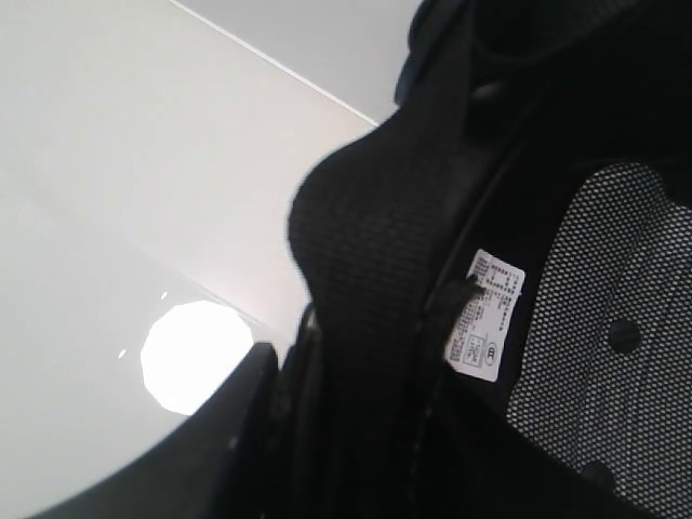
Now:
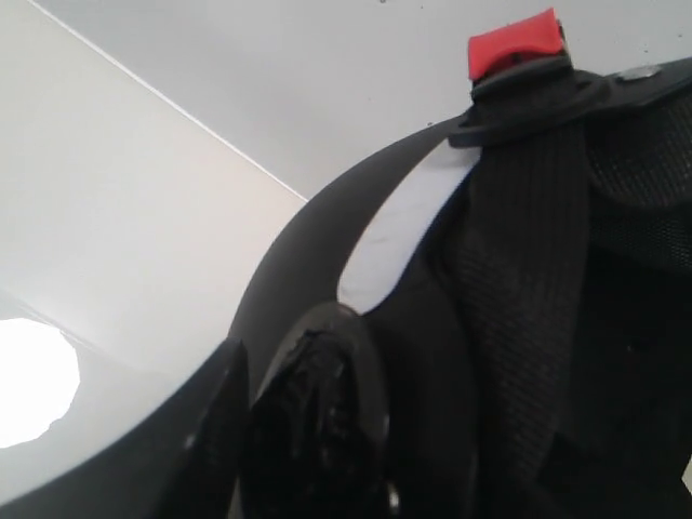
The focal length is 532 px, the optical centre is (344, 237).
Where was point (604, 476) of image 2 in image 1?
on the gripper
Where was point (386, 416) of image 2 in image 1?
moved
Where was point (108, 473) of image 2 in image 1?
on the gripper
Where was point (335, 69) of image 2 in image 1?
out of view
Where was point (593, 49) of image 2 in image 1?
out of view
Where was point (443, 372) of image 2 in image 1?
on the gripper
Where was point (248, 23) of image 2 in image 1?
out of view
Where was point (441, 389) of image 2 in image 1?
on the gripper
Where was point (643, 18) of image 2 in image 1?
out of view
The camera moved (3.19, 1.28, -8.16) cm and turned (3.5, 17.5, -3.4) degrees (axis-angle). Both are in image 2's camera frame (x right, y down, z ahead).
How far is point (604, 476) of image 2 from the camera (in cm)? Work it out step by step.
Same point in image 1: it moves with the camera, so can't triangulate
Depth ≈ 7.2 cm
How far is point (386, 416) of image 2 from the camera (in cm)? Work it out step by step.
Same point in image 1: it moved, so can't triangulate
Depth ≈ 8.5 cm
